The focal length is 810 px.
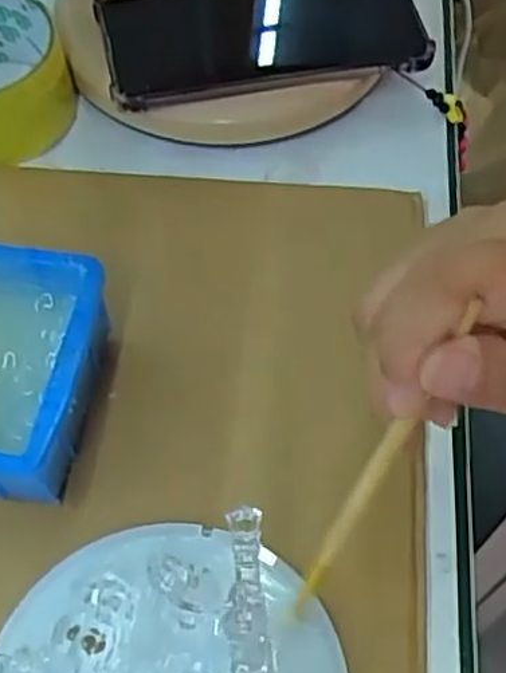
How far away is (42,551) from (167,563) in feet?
0.190

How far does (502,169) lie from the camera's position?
93.5cm

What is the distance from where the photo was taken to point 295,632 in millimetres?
287

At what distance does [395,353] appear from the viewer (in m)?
0.219

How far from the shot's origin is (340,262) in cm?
41.1

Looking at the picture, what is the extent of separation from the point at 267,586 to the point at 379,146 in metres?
0.250

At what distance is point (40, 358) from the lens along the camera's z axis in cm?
33.6

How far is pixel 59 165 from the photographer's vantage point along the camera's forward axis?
43.4cm

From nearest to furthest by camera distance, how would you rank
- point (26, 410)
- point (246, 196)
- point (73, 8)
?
point (26, 410), point (246, 196), point (73, 8)

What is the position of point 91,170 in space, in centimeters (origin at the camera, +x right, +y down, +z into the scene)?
(-8.3, -8.5, 43.0)

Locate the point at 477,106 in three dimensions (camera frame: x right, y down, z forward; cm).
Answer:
(25.9, -26.4, 95.5)

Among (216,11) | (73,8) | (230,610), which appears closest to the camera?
(230,610)

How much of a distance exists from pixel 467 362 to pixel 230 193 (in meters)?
0.231

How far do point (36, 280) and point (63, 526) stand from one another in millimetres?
102

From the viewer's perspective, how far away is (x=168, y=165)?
1.415 ft

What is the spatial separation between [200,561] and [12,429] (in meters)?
0.091

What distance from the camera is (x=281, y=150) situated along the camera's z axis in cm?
43.8

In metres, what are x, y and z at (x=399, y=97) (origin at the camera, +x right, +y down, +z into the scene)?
(0.078, -0.127, 0.443)

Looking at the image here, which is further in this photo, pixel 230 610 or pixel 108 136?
pixel 108 136

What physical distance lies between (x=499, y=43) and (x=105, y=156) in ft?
2.079

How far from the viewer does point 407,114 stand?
44.3cm

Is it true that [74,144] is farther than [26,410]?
Yes

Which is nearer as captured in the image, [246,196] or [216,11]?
[246,196]
